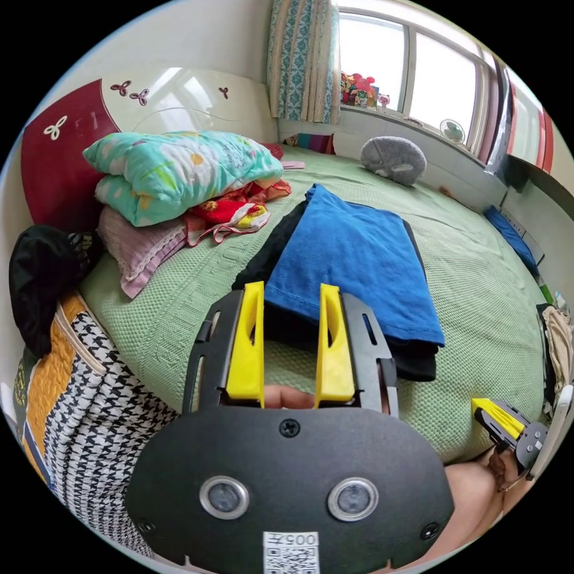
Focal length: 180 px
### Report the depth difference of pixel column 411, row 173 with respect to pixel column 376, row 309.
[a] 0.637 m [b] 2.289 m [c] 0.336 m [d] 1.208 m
[a] 0.637 m

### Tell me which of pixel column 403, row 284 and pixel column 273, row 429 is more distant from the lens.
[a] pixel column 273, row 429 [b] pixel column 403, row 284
[b] pixel column 403, row 284

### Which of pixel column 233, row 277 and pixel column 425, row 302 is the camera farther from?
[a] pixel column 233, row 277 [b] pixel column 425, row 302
[a] pixel column 233, row 277

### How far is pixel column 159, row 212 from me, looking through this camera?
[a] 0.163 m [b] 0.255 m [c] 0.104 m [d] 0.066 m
[b] 0.255 m

